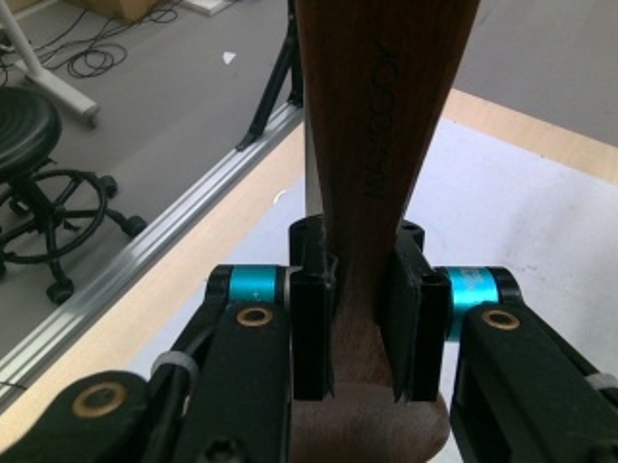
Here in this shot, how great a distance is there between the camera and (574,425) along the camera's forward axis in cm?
4.7

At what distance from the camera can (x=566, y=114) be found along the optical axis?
159.7cm

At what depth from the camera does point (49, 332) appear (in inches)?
43.56

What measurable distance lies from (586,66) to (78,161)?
2090mm

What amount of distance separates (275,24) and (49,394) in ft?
6.55

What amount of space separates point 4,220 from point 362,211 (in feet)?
4.85

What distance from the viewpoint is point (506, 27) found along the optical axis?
197.4cm

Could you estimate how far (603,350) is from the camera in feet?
1.35

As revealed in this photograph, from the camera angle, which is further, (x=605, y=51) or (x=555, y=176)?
(x=605, y=51)

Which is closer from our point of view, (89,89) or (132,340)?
(132,340)

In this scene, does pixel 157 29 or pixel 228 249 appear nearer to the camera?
pixel 228 249

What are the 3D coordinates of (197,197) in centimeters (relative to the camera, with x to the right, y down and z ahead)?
(-36.2, -11.0, 137.0)

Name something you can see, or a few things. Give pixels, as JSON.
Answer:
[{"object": "wooden utensil", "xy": [377, 145]}]

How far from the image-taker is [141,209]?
53.63 inches

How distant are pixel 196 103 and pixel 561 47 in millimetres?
1636

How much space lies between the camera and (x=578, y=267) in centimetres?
46.7

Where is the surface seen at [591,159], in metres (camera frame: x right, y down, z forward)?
(0.400, -0.103, 0.585)

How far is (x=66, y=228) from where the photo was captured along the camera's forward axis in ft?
4.08
